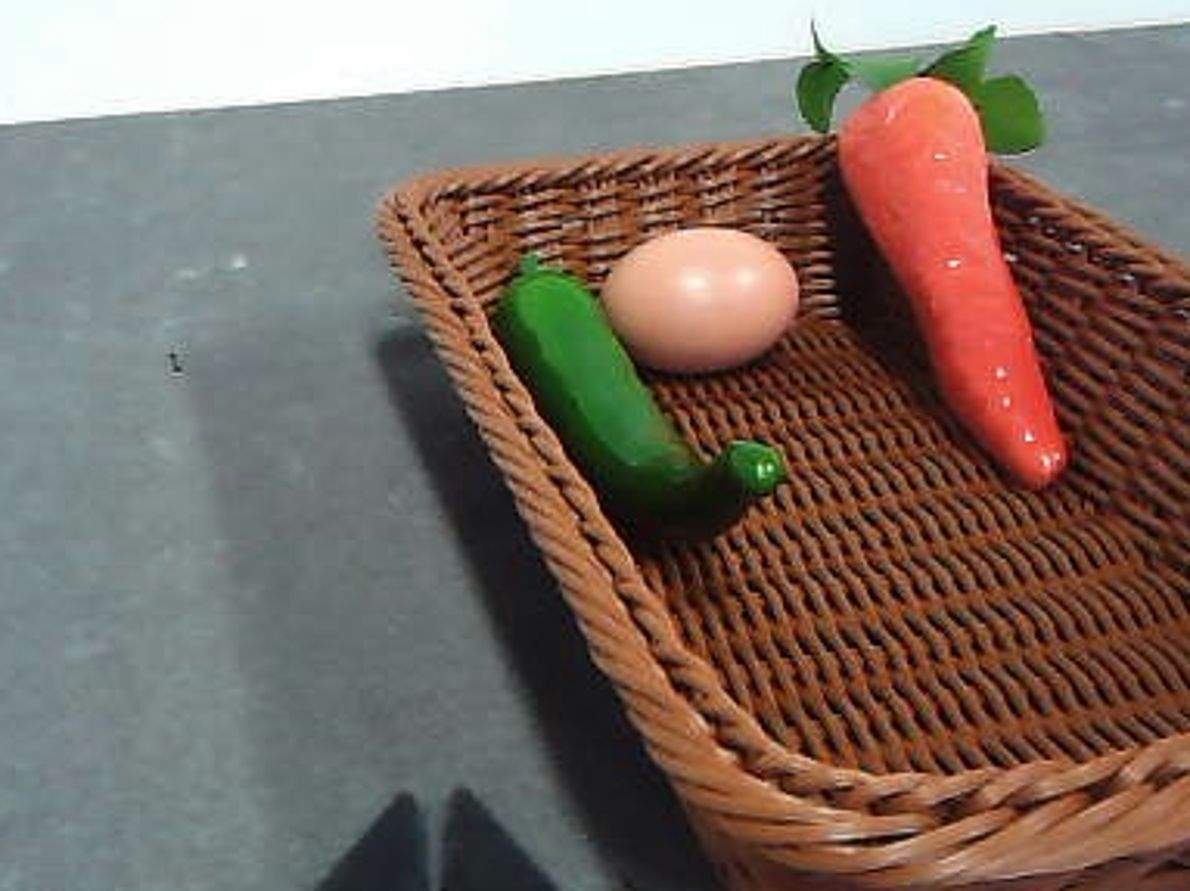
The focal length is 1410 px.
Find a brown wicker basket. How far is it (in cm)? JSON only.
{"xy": [1036, 650], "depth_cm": 31.5}
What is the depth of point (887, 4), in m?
0.793
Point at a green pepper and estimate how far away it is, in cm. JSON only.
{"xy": [619, 398], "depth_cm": 36.6}
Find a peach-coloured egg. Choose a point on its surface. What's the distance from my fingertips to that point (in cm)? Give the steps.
Where the fingertips would meet: at (447, 830), depth ≈ 12.3 cm
Peach-coloured egg: at (697, 299), depth ≈ 41.1 cm
Forward = object depth - fingertip depth = 41.1 - 12.3 = 28.8 cm
Right of the fingertips ≈ 7.5 cm
Down from the fingertips ≈ -8.6 cm
Distance = √(forward² + right² + down²) = √(28.8² + 7.5² + (-8.6)²) = 31.0 cm
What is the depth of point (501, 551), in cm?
37.6
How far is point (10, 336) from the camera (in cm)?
49.5
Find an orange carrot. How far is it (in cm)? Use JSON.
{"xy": [958, 259], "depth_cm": 39.8}
